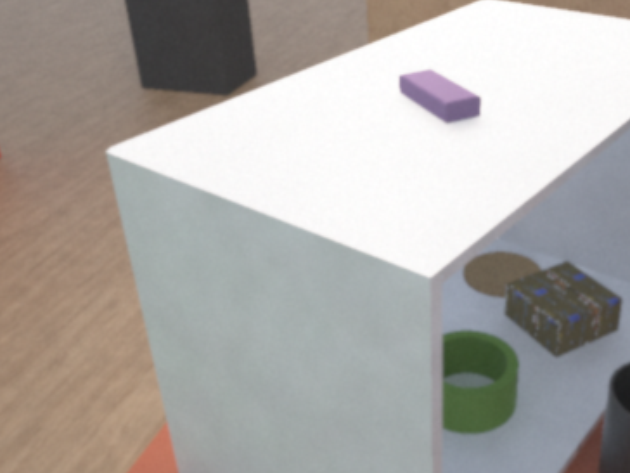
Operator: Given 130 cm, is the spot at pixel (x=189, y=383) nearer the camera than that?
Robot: yes
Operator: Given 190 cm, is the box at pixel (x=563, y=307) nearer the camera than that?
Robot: yes
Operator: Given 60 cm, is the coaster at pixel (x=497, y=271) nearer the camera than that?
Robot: no
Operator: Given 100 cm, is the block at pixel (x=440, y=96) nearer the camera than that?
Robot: yes
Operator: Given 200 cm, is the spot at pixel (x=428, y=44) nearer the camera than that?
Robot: yes
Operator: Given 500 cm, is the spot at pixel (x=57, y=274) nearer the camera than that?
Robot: yes
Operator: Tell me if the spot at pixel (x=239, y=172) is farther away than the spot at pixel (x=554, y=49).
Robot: no
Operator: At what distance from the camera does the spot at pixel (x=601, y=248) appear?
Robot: approximately 92.7 cm
